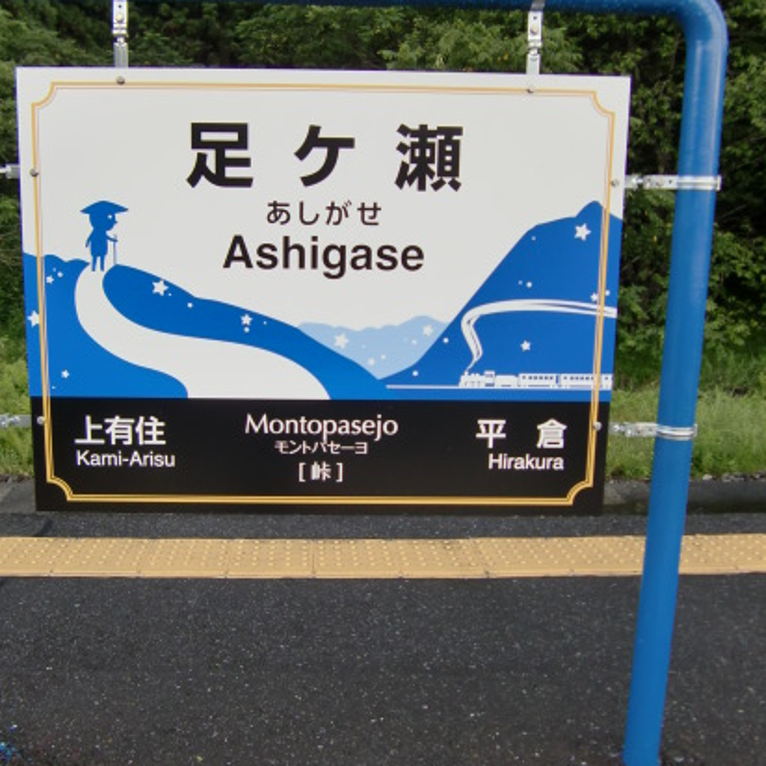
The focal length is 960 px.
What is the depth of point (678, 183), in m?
1.933
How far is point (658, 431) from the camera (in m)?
2.027
